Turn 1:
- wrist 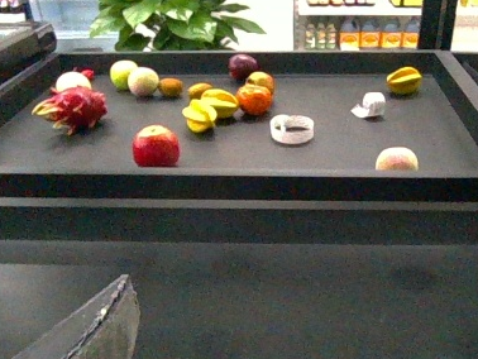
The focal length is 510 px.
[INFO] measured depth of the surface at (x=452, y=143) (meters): 1.057
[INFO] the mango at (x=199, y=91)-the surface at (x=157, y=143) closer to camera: surface at (x=157, y=143)
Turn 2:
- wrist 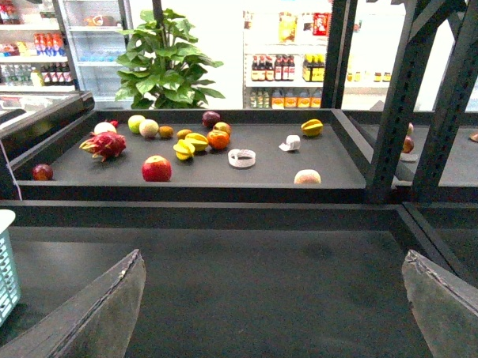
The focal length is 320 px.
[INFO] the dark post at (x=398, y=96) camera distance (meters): 0.694
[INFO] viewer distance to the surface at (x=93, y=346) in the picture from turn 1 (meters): 0.083
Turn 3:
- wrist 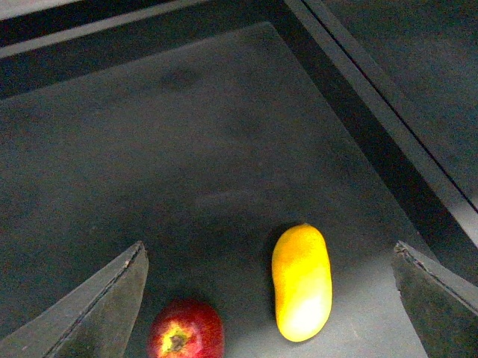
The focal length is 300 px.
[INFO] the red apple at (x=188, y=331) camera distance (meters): 0.265
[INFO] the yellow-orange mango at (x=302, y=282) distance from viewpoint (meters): 0.303
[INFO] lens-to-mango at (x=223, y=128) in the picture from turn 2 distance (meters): 1.304
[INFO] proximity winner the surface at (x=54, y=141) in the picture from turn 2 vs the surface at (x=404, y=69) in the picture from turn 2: surface at (x=404, y=69) in the picture from turn 2
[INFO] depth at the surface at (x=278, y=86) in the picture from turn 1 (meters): 1.429
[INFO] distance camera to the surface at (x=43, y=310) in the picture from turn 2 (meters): 0.608
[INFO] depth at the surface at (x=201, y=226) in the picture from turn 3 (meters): 0.390
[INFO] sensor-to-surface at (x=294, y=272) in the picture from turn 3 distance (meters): 0.310
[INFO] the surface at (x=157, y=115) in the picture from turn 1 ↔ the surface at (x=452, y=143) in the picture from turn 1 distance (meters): 0.716
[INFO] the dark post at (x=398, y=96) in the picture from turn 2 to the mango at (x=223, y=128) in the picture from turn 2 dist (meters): 0.738
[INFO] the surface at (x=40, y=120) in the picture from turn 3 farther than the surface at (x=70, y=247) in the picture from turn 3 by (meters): 0.102
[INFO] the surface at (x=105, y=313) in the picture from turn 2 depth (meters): 0.074
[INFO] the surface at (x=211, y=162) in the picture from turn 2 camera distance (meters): 1.161
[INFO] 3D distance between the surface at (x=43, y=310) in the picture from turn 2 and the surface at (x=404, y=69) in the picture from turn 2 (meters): 0.887
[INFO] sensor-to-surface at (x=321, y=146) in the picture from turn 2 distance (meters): 1.258
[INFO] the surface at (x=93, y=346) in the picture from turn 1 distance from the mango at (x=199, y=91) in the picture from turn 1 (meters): 1.271
